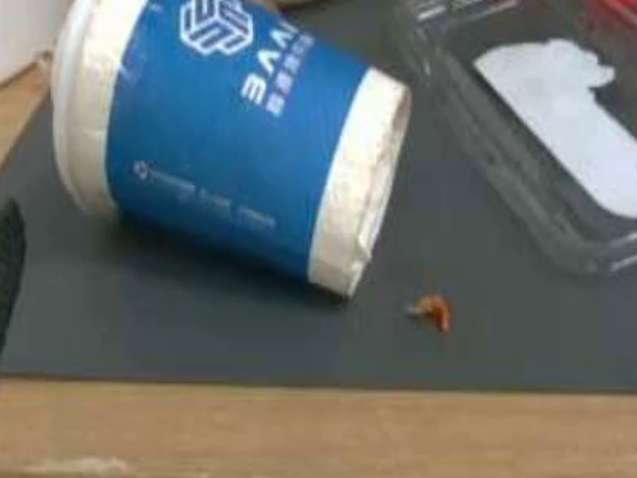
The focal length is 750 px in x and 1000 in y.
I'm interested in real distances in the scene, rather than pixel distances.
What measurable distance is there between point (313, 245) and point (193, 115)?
5.4 centimetres

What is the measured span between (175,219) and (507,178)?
5.47 inches

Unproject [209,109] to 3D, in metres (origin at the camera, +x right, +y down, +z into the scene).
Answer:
(-0.039, -0.034, 0.259)

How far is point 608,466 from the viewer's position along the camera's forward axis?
22.4cm

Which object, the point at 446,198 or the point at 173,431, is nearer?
the point at 173,431

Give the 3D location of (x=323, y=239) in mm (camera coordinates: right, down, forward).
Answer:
(1, 0, 257)

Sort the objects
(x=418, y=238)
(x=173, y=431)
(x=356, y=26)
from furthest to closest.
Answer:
(x=356, y=26)
(x=418, y=238)
(x=173, y=431)

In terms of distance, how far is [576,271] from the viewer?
281mm

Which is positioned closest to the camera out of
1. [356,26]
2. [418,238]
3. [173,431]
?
[173,431]

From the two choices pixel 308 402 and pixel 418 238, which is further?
pixel 418 238

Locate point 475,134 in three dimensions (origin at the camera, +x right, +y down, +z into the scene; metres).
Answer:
(0.071, -0.036, 0.342)

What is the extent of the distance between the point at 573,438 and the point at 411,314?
0.06m

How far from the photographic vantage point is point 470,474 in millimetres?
225

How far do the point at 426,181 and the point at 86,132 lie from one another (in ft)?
0.47

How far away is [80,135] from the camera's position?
270 millimetres

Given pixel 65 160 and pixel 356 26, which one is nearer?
pixel 65 160

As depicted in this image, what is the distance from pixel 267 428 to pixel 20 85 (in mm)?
260

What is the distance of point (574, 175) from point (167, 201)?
170mm

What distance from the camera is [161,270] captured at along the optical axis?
29.3 centimetres

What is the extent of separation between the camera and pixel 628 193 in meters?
0.31

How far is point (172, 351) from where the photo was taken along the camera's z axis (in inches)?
10.35

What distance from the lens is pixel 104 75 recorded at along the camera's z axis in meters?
0.26

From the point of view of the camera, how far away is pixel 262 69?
26.3cm
